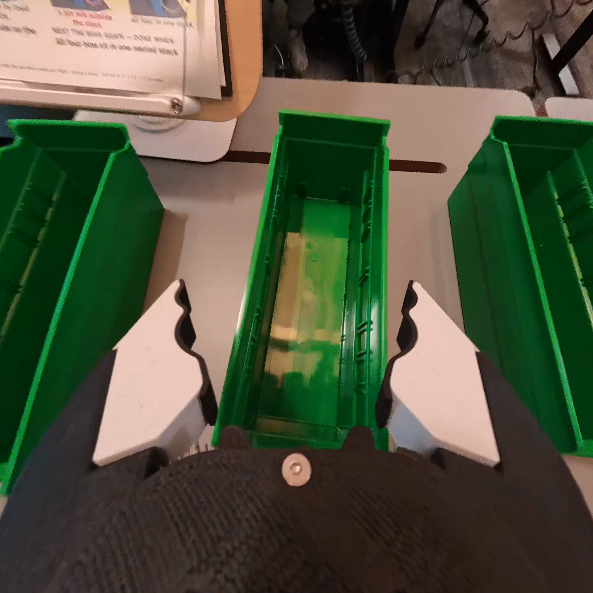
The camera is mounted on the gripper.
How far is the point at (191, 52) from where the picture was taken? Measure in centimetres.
21 centimetres

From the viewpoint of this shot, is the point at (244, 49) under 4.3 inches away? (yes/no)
no

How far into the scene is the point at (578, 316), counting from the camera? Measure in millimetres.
236 millimetres

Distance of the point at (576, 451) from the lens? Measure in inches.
6 inches

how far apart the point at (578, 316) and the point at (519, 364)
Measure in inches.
4 inches

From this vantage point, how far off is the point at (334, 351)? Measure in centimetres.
26 centimetres

